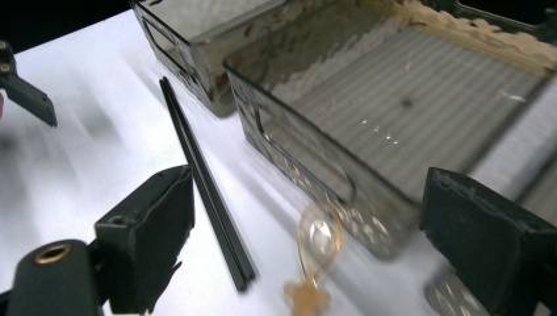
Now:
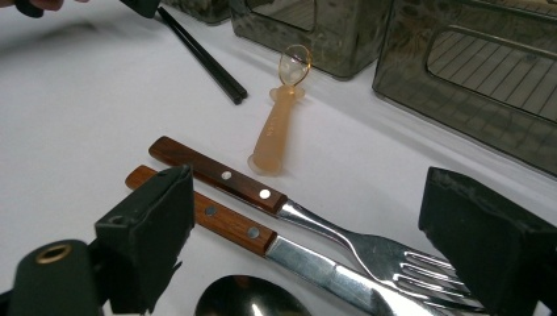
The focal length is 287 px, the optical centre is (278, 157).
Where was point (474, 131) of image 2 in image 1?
out of view
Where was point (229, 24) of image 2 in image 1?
[238, 119]
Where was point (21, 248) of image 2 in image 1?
out of view
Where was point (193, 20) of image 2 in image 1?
[198, 103]
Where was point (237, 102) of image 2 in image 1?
[242, 290]
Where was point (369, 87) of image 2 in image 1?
[419, 279]
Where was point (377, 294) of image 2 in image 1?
out of view
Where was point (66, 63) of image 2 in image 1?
[48, 172]
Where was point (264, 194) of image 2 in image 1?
out of view
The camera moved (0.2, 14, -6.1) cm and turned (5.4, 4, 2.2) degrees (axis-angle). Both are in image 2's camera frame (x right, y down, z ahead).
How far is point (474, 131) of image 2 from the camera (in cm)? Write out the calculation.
In image 1: out of view, so can't triangulate
Estimated depth ≈ 17.7 cm
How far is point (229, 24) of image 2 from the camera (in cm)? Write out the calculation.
In image 1: (238, 119)
Lens distortion: small
Corrected for the turn = (238, 119) rotated by (-5.4, -4, -2.2) degrees = (217, 148)
Parallax in y = 148 − 24 = 124 px
Pixels from centre = 148 − 157 = -9 px
Depth = (focal length × move down − pixels from centre × move ahead) ÷ parallax = (287 × 14 − (-9) × (-6.1)) ÷ 124 = (4018 − 54.9) ÷ 124 = 3963.1 ÷ 124 = 32.0 cm
